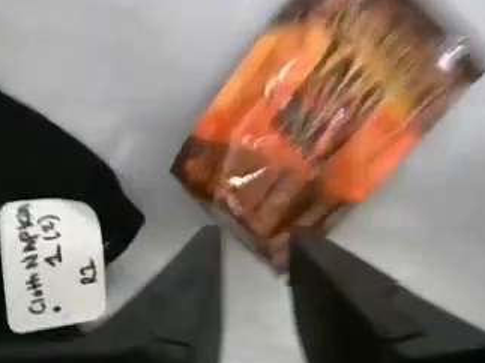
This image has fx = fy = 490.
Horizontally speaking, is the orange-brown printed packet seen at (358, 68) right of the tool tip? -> Yes
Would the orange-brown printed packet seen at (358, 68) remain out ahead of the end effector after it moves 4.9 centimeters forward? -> Yes
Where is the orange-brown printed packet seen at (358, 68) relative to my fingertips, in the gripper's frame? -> Right 4.8 centimeters / up 2.1 centimeters / forward 10.5 centimeters
